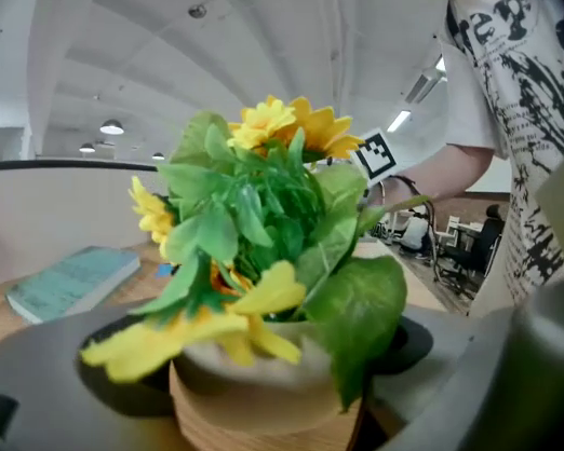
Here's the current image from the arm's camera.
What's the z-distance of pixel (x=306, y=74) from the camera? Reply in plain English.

It's roughly 2.67 metres from the lens.

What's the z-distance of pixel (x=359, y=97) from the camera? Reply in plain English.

It's roughly 3.10 metres from the lens.

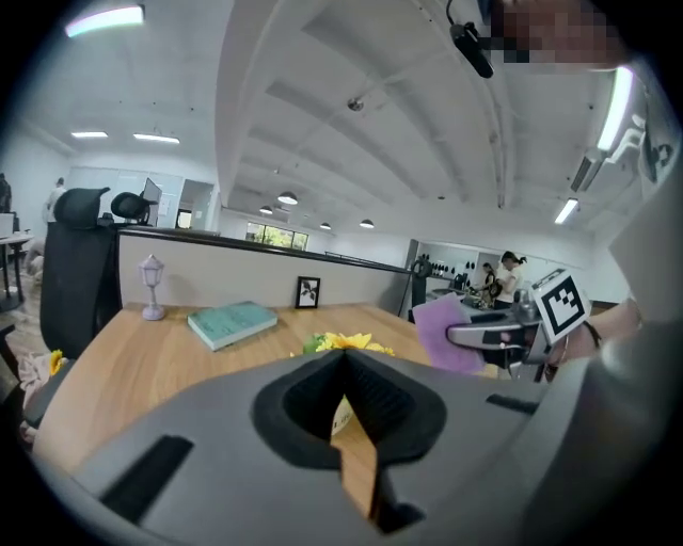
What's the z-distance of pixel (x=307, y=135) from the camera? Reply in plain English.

It's roughly 2.89 metres from the lens.

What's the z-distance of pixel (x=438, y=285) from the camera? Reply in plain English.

It's roughly 2.02 metres from the lens.

